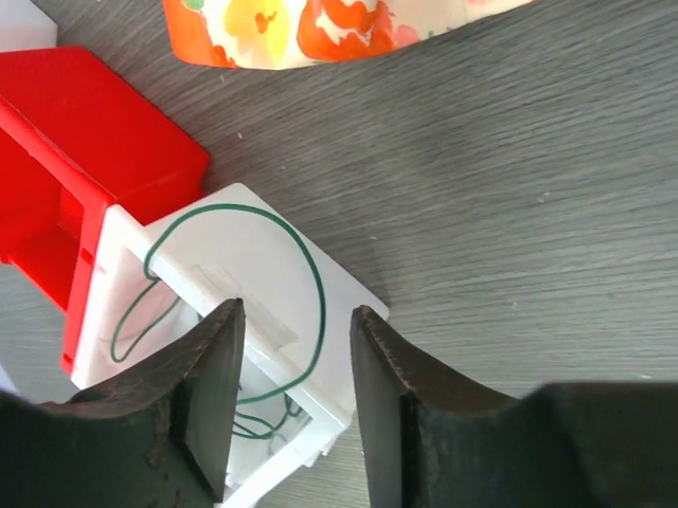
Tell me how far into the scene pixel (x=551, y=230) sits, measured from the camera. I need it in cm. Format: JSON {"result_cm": 17.8}
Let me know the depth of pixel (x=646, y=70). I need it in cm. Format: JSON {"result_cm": 14.5}
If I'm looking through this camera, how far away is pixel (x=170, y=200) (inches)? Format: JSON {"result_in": 8.5}
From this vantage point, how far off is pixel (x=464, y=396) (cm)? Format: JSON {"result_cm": 7.6}
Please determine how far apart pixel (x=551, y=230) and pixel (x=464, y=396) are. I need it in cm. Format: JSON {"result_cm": 12.2}
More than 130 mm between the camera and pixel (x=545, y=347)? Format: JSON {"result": true}
